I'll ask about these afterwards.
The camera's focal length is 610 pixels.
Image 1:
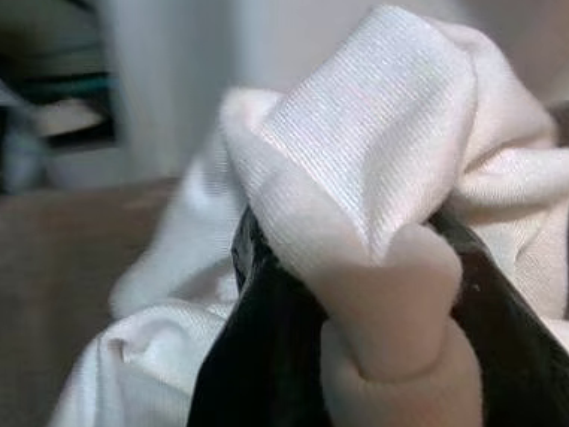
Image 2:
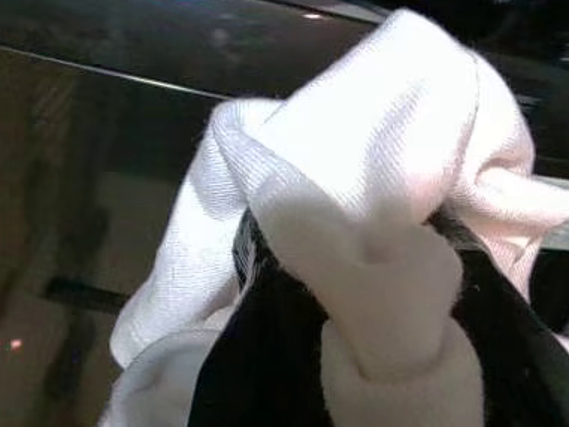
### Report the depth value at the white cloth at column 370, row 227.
65 millimetres

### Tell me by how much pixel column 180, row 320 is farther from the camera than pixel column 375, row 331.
58 millimetres

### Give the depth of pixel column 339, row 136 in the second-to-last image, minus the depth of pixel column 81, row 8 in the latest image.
-185 millimetres

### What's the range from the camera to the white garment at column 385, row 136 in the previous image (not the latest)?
68 millimetres

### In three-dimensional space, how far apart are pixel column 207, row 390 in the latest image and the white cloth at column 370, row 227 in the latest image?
24 millimetres

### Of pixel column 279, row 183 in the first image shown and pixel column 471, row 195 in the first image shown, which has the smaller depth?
Pixel column 279, row 183 in the first image shown

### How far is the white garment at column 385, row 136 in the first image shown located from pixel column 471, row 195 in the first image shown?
28 millimetres

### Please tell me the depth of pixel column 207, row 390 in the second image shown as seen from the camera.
65 millimetres

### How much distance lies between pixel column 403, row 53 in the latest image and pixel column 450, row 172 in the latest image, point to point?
17 millimetres

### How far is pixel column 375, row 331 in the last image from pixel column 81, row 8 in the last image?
238 millimetres

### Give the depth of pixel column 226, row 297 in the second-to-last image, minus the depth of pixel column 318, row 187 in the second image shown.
45 millimetres

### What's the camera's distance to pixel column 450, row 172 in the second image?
73 millimetres

